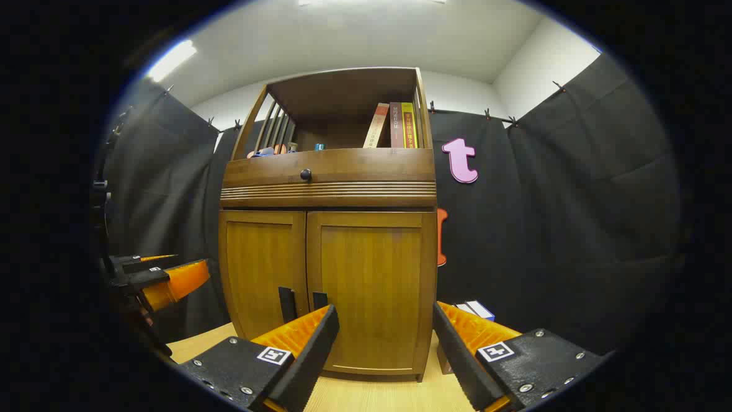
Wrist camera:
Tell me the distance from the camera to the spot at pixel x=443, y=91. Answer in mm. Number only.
1590
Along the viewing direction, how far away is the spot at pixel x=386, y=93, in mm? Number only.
687
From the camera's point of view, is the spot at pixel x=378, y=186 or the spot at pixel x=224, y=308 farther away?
spot at pixel x=224, y=308
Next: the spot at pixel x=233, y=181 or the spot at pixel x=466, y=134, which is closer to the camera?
spot at pixel x=233, y=181
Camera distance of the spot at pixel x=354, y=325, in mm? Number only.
386
